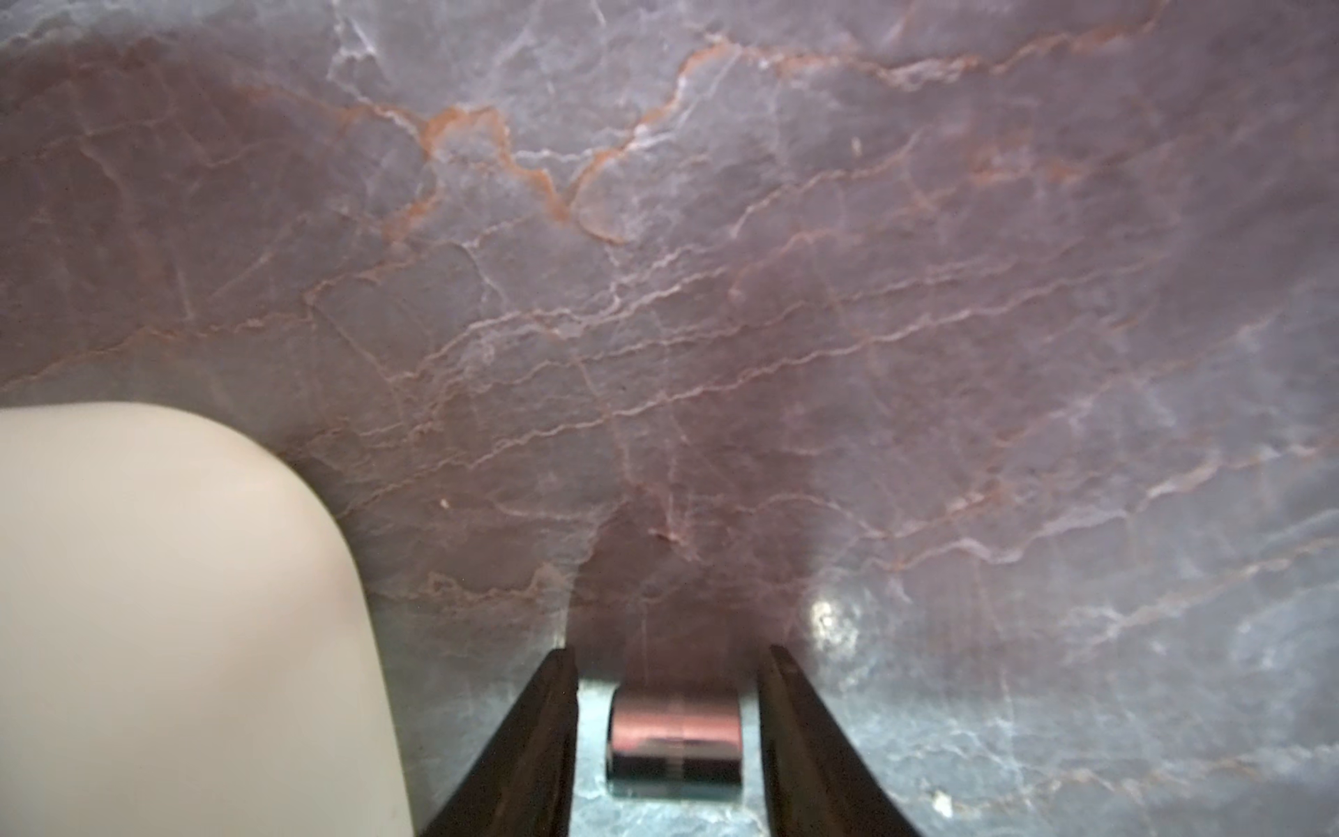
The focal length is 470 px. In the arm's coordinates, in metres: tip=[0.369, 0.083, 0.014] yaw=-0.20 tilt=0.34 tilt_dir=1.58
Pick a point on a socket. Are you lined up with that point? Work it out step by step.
Socket: pixel (676, 736)
Going straight down, the gripper lands at: (664, 678)
Error right in the picture: about 0.003 m
Error up in the picture: about -0.004 m
Picture right, in the arm's axes = (cos(yaw), sin(yaw)) = (cos(-0.20), sin(-0.20)) = (0.980, -0.199)
Picture up, in the arm's axes = (-sin(yaw), cos(yaw)) = (0.199, 0.980)
Move = error right * picture right + error up * picture up = 0.003 * (0.980, -0.199) + (-0.004) * (0.199, 0.980) = (0.002, -0.005) m
Target = tip + move = (0.369, 0.083) + (0.002, -0.005) = (0.371, 0.078) m
Distance to move = sqrt(0.002^2 + (-0.005)^2) = 0.005 m
Lined up (within 0.02 m)? 0.005 < 0.02, so yes
